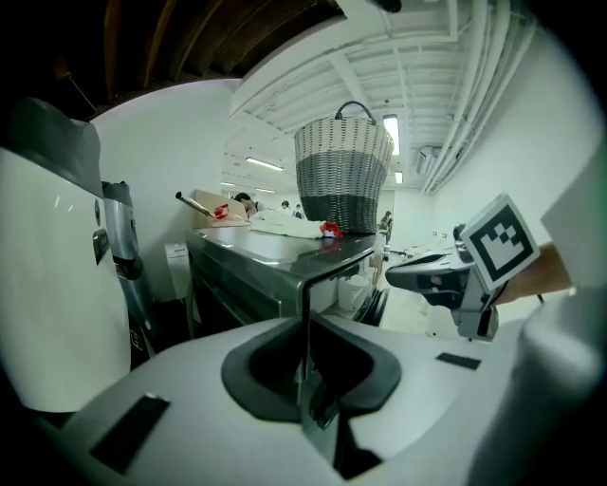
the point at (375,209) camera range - 53.0 cm
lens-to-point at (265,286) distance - 13.7 cm
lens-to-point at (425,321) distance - 140.9 cm
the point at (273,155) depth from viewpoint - 354.2 cm
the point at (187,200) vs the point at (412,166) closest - the point at (187,200)
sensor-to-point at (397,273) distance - 16.8 cm
